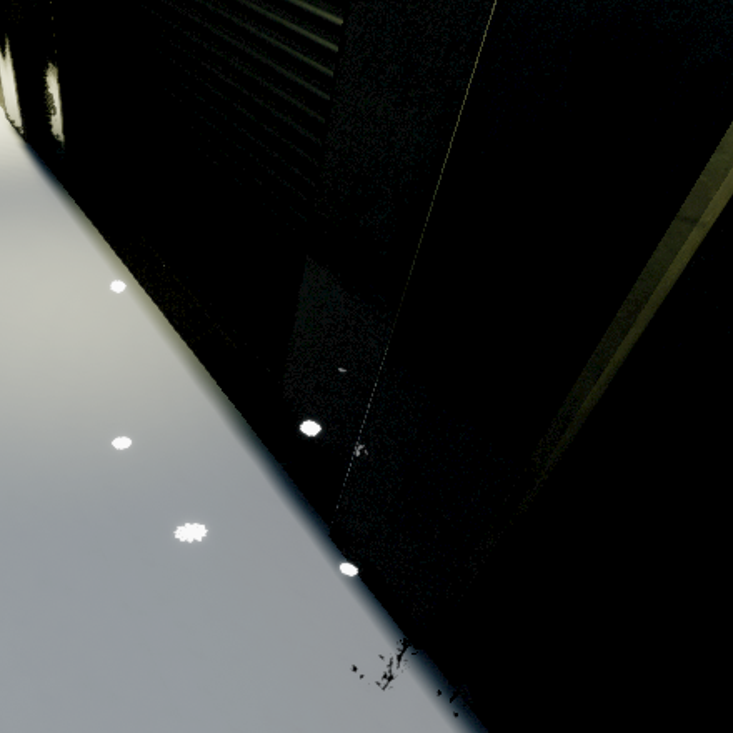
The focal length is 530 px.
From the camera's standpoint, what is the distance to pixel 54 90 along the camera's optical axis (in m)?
6.63

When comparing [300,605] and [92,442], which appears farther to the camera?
[92,442]

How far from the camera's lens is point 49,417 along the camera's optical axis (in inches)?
153

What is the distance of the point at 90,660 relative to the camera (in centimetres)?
272

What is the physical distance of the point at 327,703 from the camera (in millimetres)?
2771

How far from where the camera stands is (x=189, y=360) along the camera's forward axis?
15.4ft

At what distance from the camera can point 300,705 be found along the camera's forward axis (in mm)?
2748

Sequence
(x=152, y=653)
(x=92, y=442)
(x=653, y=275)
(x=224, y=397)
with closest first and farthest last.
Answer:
1. (x=653, y=275)
2. (x=152, y=653)
3. (x=92, y=442)
4. (x=224, y=397)

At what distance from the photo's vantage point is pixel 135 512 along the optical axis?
344cm

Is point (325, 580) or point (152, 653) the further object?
point (325, 580)

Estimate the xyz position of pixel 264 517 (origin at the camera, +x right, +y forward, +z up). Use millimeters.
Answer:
(-677, 3610, -1019)

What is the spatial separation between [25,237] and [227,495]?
12.6 feet

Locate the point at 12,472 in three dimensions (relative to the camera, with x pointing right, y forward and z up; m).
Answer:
(-2.21, 3.48, -0.67)

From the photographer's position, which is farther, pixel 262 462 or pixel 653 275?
pixel 262 462

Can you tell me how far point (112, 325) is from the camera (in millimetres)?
4842

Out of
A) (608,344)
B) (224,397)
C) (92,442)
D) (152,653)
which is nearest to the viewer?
(608,344)

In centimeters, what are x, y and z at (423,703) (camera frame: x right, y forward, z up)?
(32, 288, -186)

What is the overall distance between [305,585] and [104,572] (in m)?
1.14

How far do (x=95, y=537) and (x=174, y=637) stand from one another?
2.64ft

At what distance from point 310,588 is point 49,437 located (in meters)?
2.06

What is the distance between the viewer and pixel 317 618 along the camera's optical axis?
3.13 metres

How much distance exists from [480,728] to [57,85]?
25.0ft

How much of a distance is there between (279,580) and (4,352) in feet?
9.35
